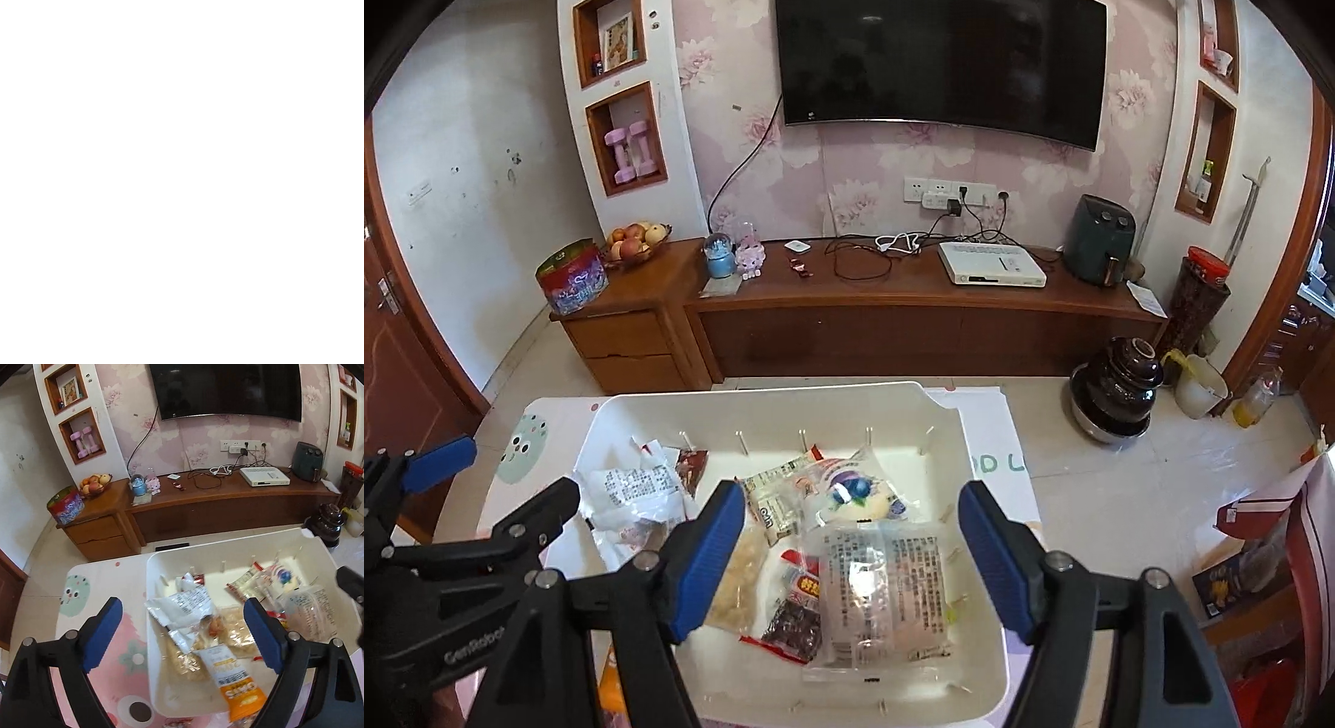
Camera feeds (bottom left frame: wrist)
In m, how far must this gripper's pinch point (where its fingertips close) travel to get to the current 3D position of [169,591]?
0.20

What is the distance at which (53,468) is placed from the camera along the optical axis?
1.85 metres

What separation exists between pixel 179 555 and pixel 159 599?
0.09 m

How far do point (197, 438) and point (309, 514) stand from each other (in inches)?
43.23

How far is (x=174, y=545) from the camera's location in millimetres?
1313

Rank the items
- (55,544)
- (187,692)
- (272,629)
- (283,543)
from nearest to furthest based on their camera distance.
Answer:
1. (272,629)
2. (187,692)
3. (283,543)
4. (55,544)

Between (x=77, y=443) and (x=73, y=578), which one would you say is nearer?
(x=73, y=578)

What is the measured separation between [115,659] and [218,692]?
0.622 feet

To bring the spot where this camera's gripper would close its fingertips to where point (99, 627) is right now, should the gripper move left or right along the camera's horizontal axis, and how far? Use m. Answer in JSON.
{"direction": "left", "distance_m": 0.043}

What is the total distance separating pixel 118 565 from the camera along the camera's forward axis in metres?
0.39

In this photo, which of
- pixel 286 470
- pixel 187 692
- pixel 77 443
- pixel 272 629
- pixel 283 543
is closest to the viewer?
pixel 272 629

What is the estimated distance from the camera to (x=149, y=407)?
0.88 metres

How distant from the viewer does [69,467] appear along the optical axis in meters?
1.03

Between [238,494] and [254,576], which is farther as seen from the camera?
[238,494]

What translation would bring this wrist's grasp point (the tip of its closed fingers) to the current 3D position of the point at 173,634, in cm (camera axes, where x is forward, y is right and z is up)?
(8.2, -1.0, -7.9)

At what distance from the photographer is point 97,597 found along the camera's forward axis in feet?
1.11

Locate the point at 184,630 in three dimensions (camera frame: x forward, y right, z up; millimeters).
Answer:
(212, 4, -113)

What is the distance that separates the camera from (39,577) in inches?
52.18

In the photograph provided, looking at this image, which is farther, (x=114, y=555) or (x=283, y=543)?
(x=114, y=555)

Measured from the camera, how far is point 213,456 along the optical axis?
47.30 inches

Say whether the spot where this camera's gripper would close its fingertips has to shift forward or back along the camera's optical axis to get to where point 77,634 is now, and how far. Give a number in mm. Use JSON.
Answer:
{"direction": "back", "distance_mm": 63}

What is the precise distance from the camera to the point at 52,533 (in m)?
1.78

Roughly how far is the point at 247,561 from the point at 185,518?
2.927ft

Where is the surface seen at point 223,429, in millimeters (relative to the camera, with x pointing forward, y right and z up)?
(1031, 302, 858)

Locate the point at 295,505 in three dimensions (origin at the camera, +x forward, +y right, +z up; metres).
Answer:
(1.084, 0.862, 0.321)

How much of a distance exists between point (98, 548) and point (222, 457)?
1175mm

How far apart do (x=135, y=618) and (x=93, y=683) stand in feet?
0.54
